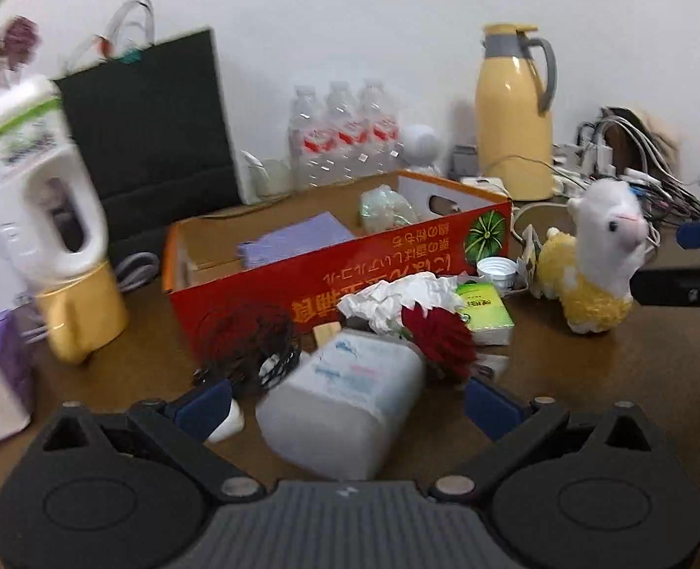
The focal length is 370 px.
The green tissue pack @ <484, 311> has a depth from the camera of 26.4 centimetres.
Relative to the camera, the purple cloth @ <297, 240> sits at a depth of 45.0 centimetres.
From where the picture was taken, the red flower @ <437, 338> is about 21.5 centimetres away.
Comparing the pale green wad @ <385, 205> with the white plastic jug @ <346, 402>, the object at greater depth is the pale green wad.
The straight-line distance between the white plastic jug @ <346, 402> and the red cardboard box @ <341, 274> is 13.8 centimetres.
Going straight from pixel <391, 287> to the green tissue pack @ <484, 311> covers 7.5 centimetres.
In camera coordinates, the red cardboard box @ <341, 274> has a depth of 29.1 centimetres.
